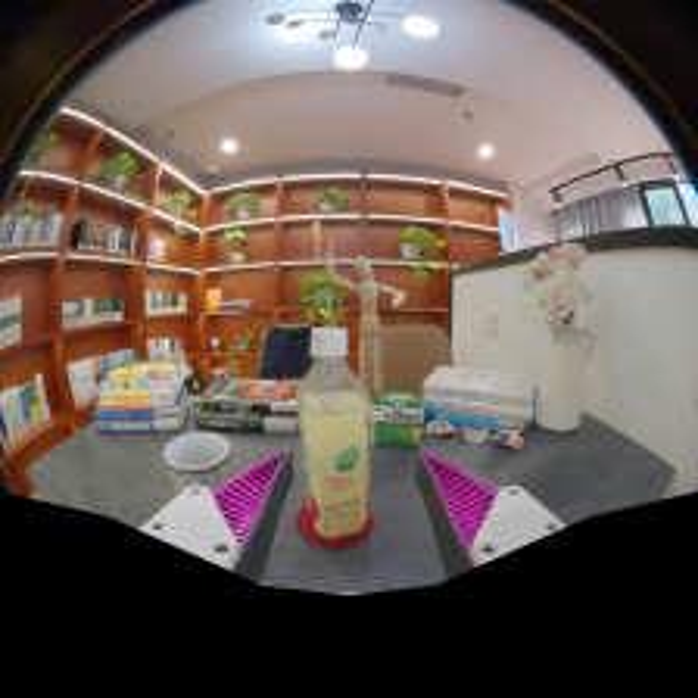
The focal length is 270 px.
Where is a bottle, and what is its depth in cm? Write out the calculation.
Pixel: (338, 453)
Endpoints: (303, 436), (369, 436)
Span in the image = 369 - 303 = 66 px
Real span ~ 5.6 cm
Depth = focal length * real span / span in the image = 270 * 5.6 / 66 = 22.9 cm
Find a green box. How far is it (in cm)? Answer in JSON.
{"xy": [400, 412], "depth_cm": 41.7}
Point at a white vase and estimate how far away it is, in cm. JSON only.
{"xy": [559, 344], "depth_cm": 39.9}
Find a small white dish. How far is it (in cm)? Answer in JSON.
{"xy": [197, 453], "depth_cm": 25.9}
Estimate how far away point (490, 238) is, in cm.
242.1
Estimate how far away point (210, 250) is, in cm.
236.0
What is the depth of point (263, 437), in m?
0.453
